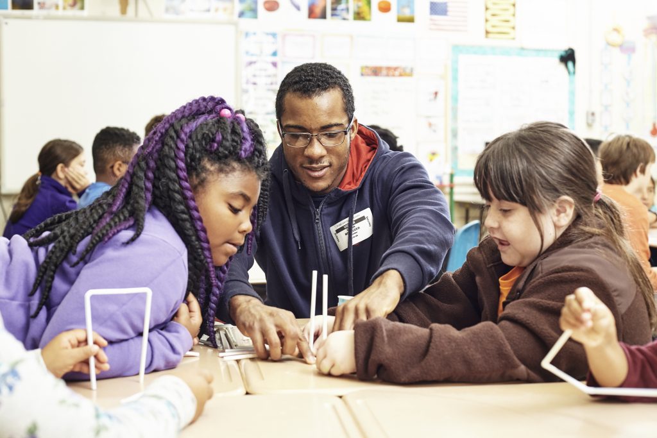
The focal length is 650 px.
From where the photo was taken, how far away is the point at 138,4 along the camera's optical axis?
184 inches

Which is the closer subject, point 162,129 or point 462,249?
point 162,129

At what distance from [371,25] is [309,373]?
421 cm

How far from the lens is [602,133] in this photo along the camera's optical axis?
5.27 m

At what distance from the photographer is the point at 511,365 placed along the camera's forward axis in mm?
1034

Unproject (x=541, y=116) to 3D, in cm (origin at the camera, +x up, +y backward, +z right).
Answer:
(83, -520, 172)

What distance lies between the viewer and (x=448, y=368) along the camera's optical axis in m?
1.03

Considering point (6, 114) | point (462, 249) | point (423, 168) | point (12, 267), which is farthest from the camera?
point (6, 114)

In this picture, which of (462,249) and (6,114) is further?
(6,114)

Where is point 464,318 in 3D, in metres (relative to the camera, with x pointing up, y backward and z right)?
(-0.22, -1.42, 0.30)

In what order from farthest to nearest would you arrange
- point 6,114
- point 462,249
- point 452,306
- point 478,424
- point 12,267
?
point 6,114
point 462,249
point 452,306
point 12,267
point 478,424

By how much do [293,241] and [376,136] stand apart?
1.38ft

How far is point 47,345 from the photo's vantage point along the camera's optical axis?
0.99 m

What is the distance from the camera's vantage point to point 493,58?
5098mm

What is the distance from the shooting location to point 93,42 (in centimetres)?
452

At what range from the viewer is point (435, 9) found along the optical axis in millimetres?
5039

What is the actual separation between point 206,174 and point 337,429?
65cm

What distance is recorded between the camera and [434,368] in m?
1.03

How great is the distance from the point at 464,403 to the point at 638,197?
298 cm

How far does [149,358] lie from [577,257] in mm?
755

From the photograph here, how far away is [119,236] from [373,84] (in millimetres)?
4037

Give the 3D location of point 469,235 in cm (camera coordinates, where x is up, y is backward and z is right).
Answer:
(-9, -346, 76)
